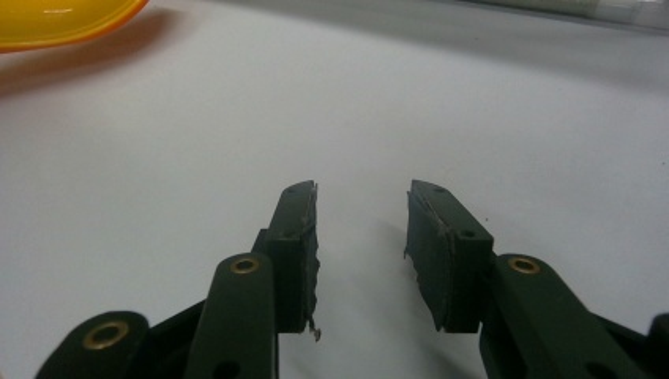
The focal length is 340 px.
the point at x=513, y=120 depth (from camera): 143mm
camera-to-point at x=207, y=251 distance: 139mm
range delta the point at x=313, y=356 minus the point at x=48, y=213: -63mm
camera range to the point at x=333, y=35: 207mm
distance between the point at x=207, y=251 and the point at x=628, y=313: 141mm
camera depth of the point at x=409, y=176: 138mm
